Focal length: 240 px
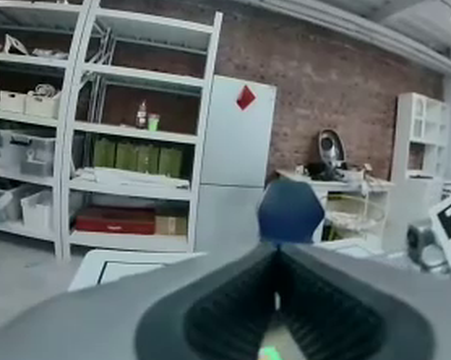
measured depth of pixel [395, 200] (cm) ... 275
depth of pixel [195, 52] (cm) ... 219
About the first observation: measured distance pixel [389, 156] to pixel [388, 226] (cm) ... 95
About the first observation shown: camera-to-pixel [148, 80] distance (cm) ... 170
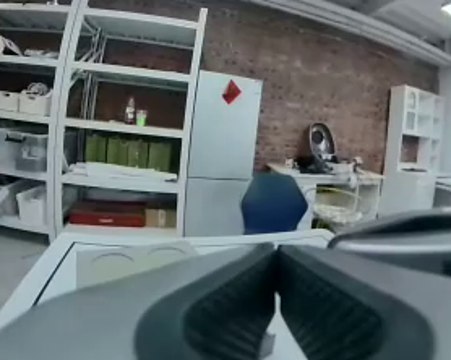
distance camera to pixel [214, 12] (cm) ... 219
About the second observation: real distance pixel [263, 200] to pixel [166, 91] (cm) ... 146
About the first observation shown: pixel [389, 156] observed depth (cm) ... 288
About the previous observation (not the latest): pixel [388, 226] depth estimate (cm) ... 284
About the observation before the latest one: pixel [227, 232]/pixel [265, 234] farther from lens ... pixel [227, 232]
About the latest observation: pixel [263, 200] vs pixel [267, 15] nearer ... pixel [263, 200]
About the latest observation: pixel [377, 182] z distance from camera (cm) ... 228
